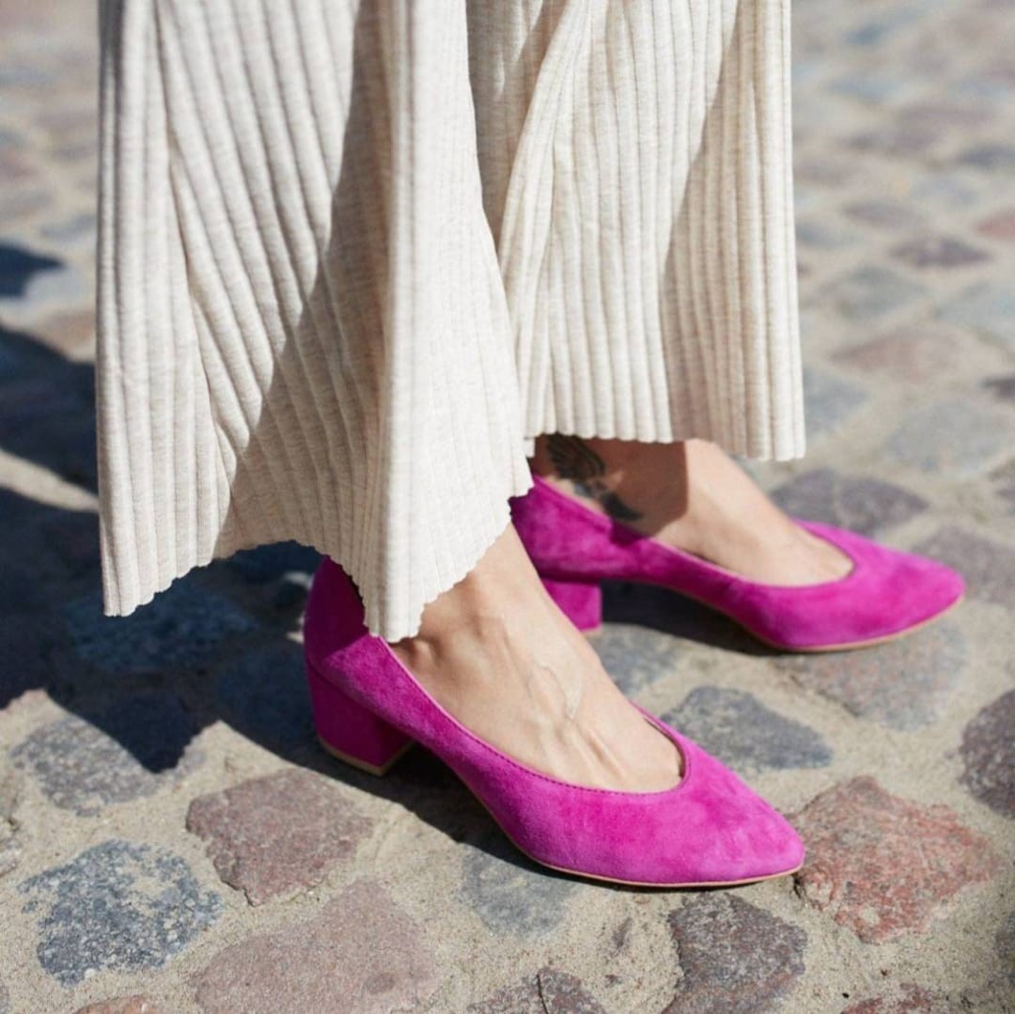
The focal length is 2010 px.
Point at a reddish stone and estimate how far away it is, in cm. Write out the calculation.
Location: (886, 859)
Opposite edges: (807, 847), (991, 875)
Size in the image = sqrt((991 - 807)^2 + (875 - 847)^2) = 186 px
Physical size ≈ 8.5 cm
Distance from the camera = focal length * physical size / size in the image = 2010 * 8.5 / 186 = 91.9 cm
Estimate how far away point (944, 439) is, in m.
1.259
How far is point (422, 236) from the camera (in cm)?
78.1
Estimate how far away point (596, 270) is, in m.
0.943
